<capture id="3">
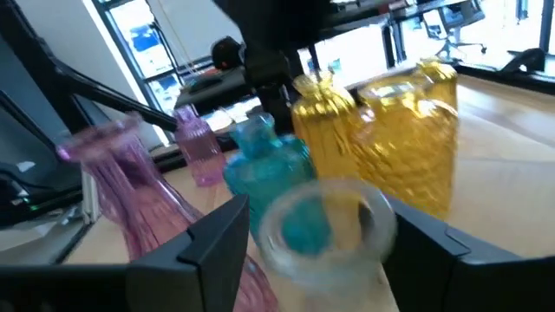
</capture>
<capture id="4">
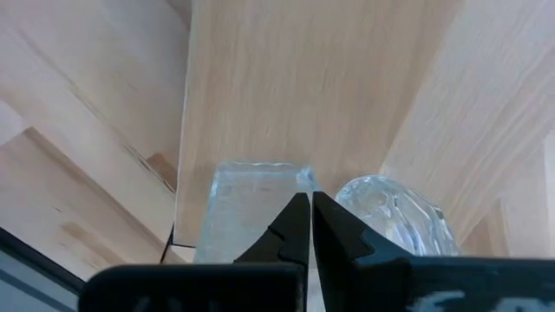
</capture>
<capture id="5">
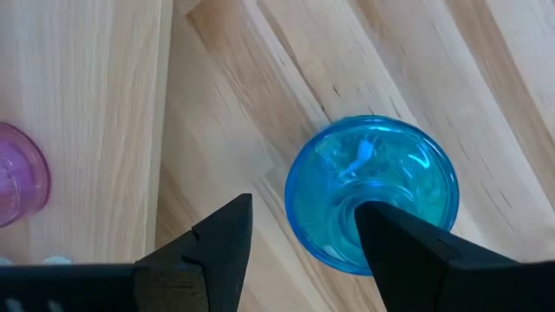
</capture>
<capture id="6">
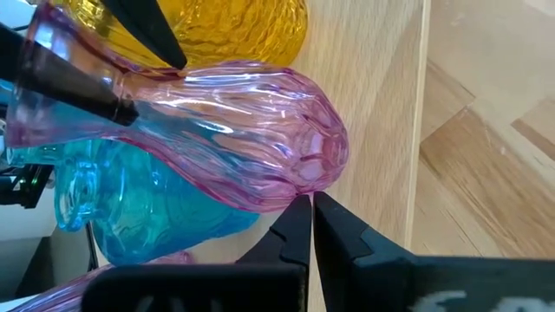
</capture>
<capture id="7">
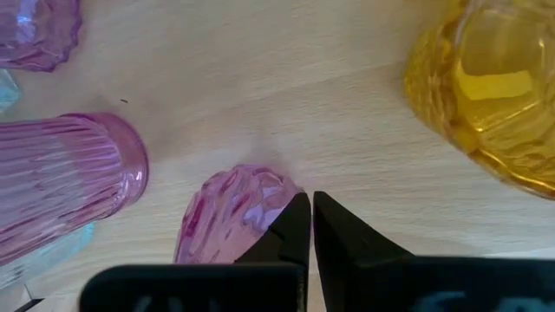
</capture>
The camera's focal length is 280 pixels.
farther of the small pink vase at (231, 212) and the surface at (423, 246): The surface at (423, 246)
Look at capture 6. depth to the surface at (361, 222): 0.077 m
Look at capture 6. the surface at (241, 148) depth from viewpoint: 0.094 m
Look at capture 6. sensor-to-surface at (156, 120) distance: 0.087 m
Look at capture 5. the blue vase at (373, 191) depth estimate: 0.118 m
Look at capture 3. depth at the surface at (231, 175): 0.179 m
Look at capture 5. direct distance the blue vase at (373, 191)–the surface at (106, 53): 0.141 m
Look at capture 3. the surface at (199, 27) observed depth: 2.799 m
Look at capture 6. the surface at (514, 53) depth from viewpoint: 0.145 m
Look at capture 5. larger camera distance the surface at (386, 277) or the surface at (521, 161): The surface at (521, 161)
